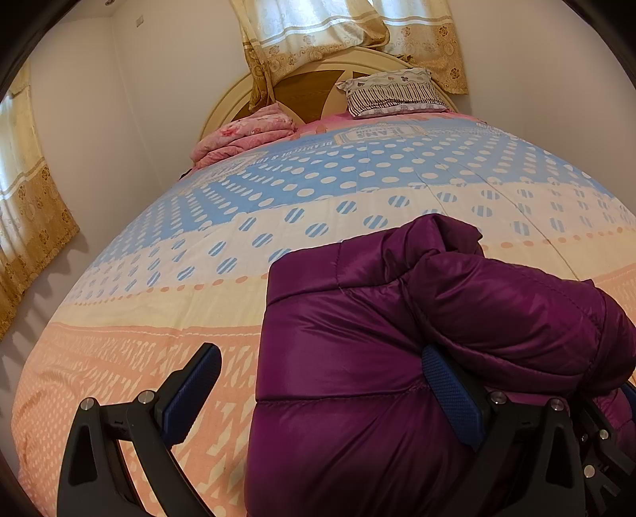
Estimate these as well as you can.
Camera distance of the rounded cream headboard at pixel (238, 99)? Reply in plain English.

From the lens, the rounded cream headboard at pixel (238, 99) is about 50.2 inches away.

Judging from the image, how far is the point at (425, 162) from the striped pillow at pixel (393, 93)? Reply in plain English.

The point at (425, 162) and the striped pillow at pixel (393, 93) sit about 38.9 inches from each other.

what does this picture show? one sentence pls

A gripper's view of a bedroom, with a puffy purple quilted item in front of a large bed with a colorful patterned cover.

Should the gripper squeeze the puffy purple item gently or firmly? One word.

Gently

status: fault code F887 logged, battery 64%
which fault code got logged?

Fault code F887

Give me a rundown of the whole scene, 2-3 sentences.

A bed with a blue, white and peach patterned cover fills most of the view, with a patterned pillow and a folded pink blanket near its curved headboard. A shiny purple quilted item is in the foreground by the dark gripper fingers. Yellowish curtains hang behind the headboard and on the left, against plain pale walls.

